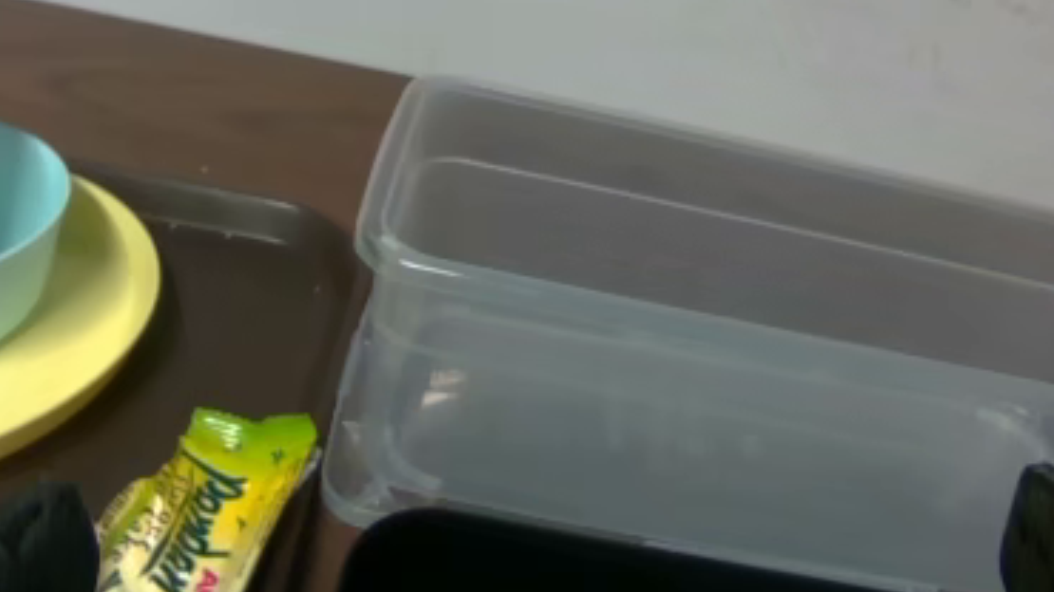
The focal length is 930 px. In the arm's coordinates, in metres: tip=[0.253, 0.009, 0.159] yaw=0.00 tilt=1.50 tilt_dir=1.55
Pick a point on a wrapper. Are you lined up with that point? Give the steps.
Wrapper: pixel (183, 559)
Spot straight below the gripper: below the picture
Error right in the picture ≈ -0.068 m
Error up in the picture ≈ 0.102 m
Picture right, in the arm's axes = (cos(yaw), sin(yaw)) = (cos(0.00), sin(0.00)) = (1.000, 0.000)
Picture up, in the arm's axes = (-sin(yaw), cos(yaw)) = (0.000, 1.000)
Move = error right × picture right + error up × picture up = -0.068 × (1.000, 0.000) + 0.102 × (0.000, 1.000) = (-0.068, 0.102) m
Goal = tip + move = (0.253, 0.009) + (-0.068, 0.102) = (0.185, 0.111) m
Length of the move = √((-0.068)² + 0.102²) = 0.123 m
Lined up (within 0.02 m)? 0.123 ≥ 0.02, so no
